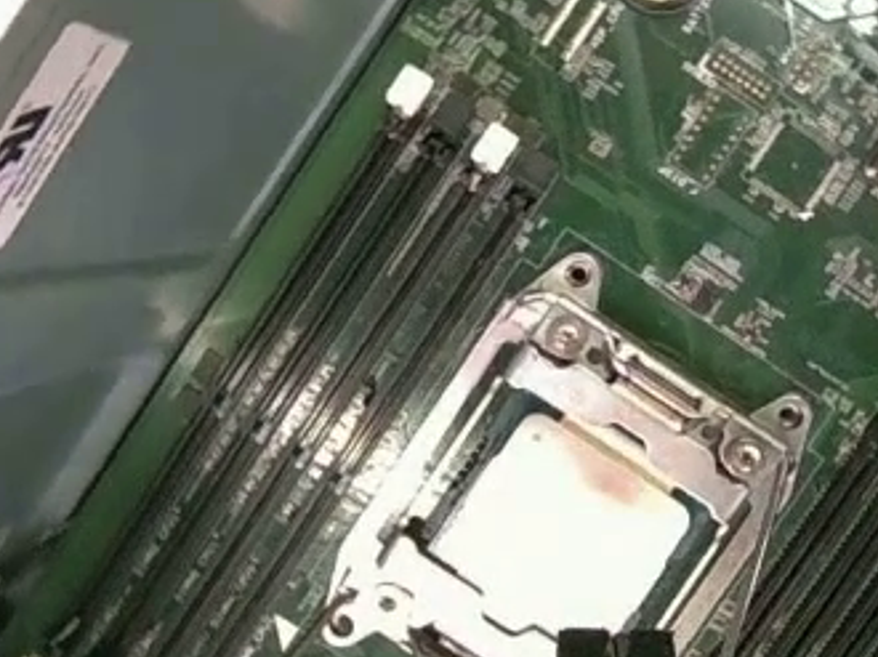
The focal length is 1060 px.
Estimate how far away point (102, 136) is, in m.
0.14
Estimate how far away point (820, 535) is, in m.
0.23
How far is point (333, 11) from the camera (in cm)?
19.2
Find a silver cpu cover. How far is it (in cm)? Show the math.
Pixel: (573, 485)
Edges: (421, 423), (708, 611)
Apparent span = √((708 - 421)² + (611 - 423)²) = 343 px
Real span ≈ 7.5 cm
Depth = focal length · real span / apparent span = 1060 · 7.5 / 343 = 23.2 cm
